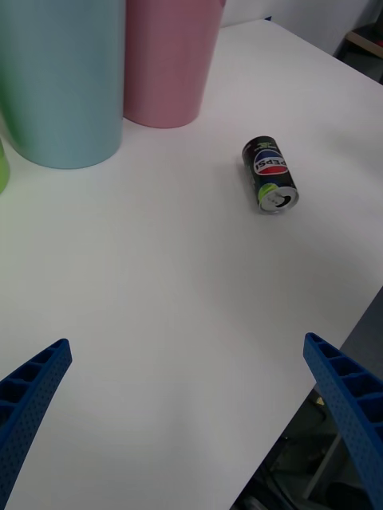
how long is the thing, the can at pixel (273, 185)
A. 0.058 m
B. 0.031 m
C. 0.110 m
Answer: C.
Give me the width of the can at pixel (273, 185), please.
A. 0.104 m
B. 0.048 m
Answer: B.
